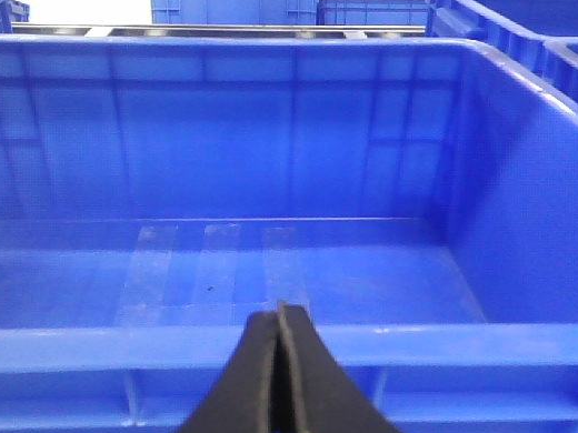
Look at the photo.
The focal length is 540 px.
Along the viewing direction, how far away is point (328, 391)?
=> 8.2 centimeters.
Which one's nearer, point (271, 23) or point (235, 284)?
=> Point (235, 284).
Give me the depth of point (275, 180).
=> 44.9 centimeters.
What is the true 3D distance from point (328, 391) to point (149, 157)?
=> 37.5 centimeters.
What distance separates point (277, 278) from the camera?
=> 40.7 centimeters.
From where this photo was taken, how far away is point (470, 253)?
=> 40.2 centimeters.
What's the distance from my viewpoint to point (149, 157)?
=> 43.1 centimeters.
